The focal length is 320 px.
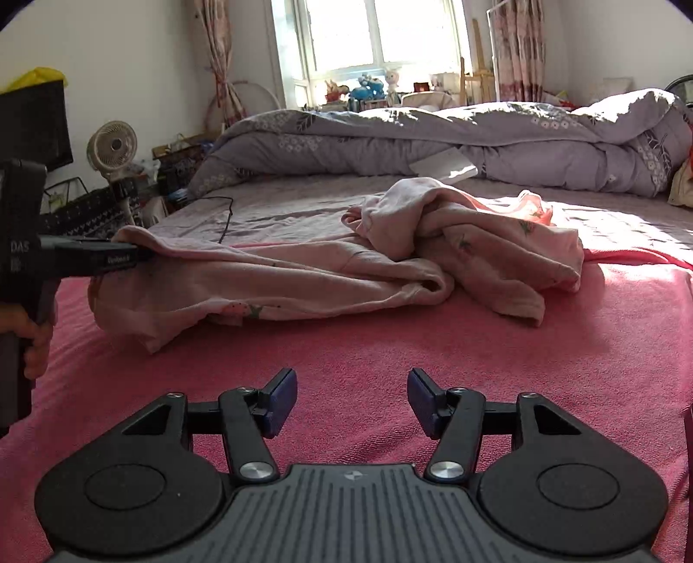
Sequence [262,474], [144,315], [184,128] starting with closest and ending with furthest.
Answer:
[262,474] → [144,315] → [184,128]

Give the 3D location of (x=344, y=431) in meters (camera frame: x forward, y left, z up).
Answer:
(0.178, 0.006, -0.078)

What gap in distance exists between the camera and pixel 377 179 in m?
0.825

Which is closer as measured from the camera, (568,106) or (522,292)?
(522,292)

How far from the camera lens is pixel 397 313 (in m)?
0.284

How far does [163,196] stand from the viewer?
5.402ft

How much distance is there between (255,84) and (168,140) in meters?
0.810

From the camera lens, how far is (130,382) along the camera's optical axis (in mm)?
222

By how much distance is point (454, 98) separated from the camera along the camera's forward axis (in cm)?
191.0

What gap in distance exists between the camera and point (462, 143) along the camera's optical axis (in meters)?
0.776

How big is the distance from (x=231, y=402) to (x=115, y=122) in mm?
1715

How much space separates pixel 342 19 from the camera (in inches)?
87.40

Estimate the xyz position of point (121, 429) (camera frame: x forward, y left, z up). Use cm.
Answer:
(6.1, 5.9, -3.3)

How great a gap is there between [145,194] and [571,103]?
9.088ft

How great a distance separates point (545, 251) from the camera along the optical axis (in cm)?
29.4

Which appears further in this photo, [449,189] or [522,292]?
[449,189]

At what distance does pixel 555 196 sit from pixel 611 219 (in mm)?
179

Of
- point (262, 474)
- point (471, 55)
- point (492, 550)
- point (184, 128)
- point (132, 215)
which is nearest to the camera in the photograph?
point (492, 550)

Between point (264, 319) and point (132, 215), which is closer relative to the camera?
point (264, 319)

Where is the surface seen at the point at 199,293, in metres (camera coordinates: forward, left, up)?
(0.258, 0.133, 0.004)

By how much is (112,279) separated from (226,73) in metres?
2.621

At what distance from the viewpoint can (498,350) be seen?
230 mm

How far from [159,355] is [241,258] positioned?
119 mm
